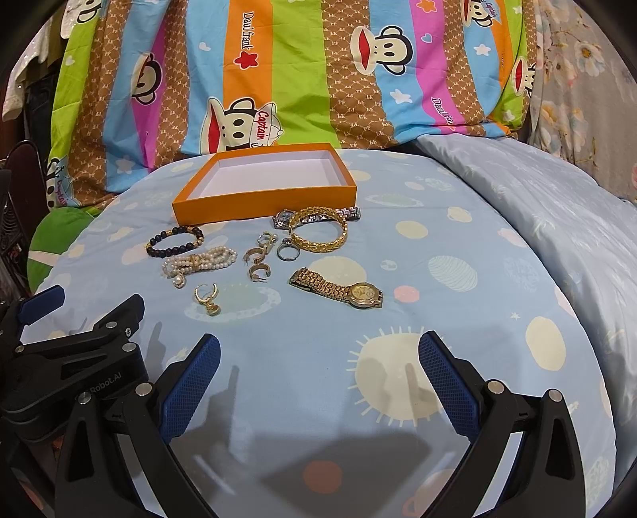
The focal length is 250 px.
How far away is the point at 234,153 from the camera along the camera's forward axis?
39.1cm

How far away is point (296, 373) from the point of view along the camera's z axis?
136mm

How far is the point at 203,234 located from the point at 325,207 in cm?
13.4

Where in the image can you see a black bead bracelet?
(175,240)

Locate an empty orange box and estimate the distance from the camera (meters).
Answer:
[262,199], 0.244 meters

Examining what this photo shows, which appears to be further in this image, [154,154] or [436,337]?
[154,154]

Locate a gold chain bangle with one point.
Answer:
[318, 235]

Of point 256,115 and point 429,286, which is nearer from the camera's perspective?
point 429,286

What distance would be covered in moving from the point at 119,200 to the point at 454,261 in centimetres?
53.4

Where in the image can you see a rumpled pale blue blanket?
[557,208]

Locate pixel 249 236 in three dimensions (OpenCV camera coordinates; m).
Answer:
(-0.069, -0.031, 0.235)

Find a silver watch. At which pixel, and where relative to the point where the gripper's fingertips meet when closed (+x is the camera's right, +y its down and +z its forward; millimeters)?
(284, 216), offset (-38, -89, 120)

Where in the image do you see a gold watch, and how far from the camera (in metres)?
(338, 289), 0.182 metres

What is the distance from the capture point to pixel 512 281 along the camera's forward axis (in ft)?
0.61

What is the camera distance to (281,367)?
13.8 cm

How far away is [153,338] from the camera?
0.484 ft

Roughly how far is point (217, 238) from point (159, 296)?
3.34 inches

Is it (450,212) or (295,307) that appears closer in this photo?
(295,307)

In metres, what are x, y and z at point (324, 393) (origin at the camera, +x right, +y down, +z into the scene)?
(0.002, 0.070, 0.127)

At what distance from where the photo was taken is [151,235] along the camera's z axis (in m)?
0.25

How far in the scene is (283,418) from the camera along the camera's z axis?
115 millimetres

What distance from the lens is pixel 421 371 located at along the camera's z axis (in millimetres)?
134

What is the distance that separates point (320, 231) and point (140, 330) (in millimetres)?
186
